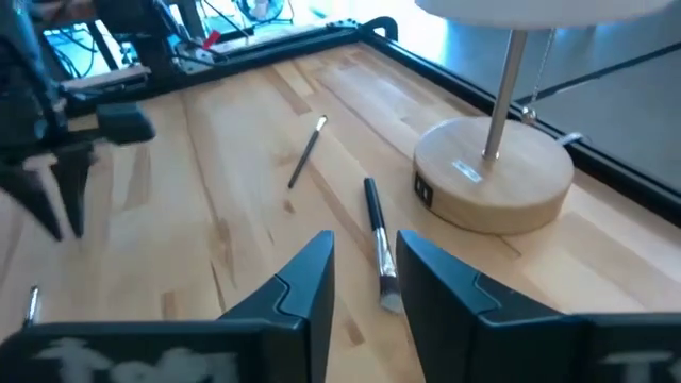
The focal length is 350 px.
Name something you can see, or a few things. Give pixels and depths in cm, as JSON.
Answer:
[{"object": "brush", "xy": [378, 245], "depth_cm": 28.5}]

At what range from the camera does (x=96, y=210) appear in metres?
0.367

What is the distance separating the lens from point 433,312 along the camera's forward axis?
7.6 cm

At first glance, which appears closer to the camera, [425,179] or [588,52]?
[425,179]

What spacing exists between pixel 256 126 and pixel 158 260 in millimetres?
222

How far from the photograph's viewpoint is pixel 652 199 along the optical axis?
11.45 inches

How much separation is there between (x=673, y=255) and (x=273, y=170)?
0.357 metres

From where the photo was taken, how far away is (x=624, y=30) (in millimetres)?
2624

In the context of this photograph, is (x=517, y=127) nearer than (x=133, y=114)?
No

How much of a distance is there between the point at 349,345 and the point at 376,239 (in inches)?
3.61

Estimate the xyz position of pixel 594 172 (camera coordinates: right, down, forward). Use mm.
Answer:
(246, -15, 330)

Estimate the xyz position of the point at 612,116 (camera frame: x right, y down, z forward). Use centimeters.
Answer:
(145.9, -38.3, 182.5)

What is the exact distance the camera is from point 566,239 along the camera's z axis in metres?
0.280

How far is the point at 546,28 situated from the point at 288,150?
291 millimetres

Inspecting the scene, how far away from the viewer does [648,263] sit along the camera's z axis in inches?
10.11

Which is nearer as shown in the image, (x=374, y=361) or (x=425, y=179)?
(x=374, y=361)

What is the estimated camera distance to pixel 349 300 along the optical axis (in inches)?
9.92

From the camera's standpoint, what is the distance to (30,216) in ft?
1.216
